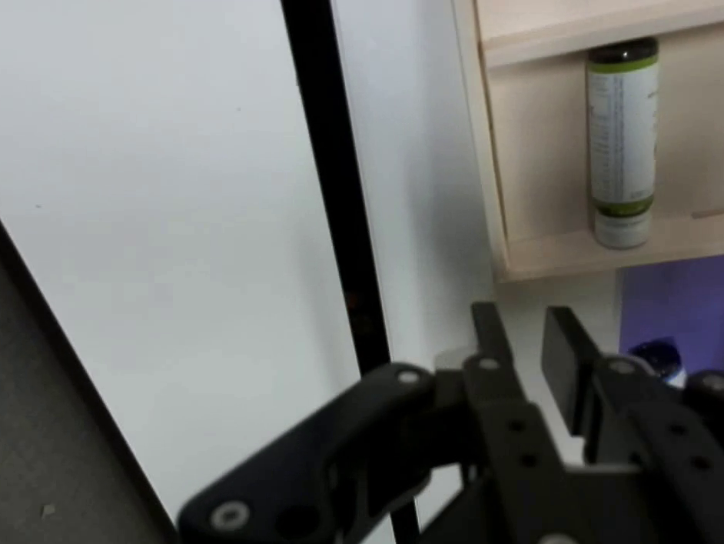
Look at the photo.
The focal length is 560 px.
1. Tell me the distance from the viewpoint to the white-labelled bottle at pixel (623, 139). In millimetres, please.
It's 217 millimetres away.
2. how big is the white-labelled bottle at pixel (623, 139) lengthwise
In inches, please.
Looks like 3.2 inches.
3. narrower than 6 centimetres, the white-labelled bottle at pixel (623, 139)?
yes
